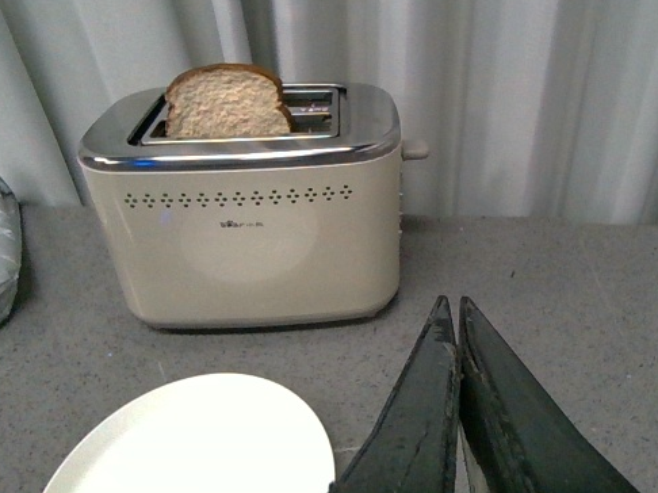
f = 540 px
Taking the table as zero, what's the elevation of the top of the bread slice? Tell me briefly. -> Its top is 22.7 centimetres up.
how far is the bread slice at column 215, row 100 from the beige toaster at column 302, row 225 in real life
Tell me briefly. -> Around 11.9 centimetres, point to point.
